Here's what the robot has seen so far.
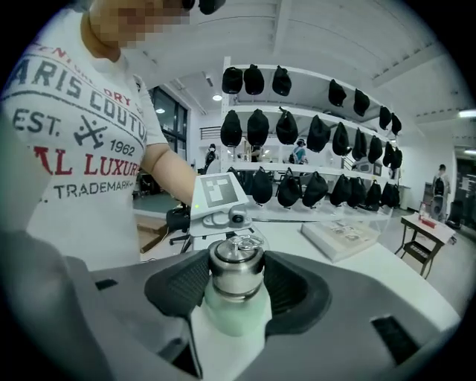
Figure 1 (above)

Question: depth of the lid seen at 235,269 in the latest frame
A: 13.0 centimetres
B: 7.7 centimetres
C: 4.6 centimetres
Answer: B

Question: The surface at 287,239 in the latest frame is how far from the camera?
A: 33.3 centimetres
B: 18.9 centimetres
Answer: A

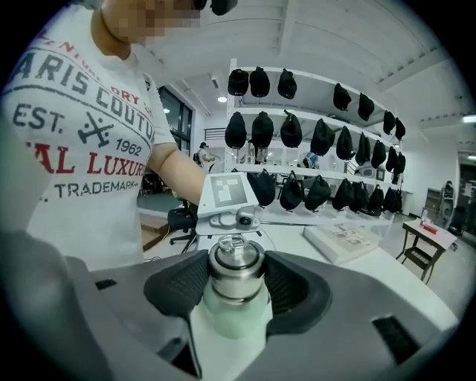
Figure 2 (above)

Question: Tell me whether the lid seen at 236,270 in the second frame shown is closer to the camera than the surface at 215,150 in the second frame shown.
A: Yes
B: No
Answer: A

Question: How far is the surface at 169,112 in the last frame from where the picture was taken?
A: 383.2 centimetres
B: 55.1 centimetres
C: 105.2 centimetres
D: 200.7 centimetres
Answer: A

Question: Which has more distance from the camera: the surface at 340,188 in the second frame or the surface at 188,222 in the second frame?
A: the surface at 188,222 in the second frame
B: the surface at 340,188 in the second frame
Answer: A

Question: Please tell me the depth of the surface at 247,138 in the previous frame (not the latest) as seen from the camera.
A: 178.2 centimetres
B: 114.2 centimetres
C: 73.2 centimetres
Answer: C

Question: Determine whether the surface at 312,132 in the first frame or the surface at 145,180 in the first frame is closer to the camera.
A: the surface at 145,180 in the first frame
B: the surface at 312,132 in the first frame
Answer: B

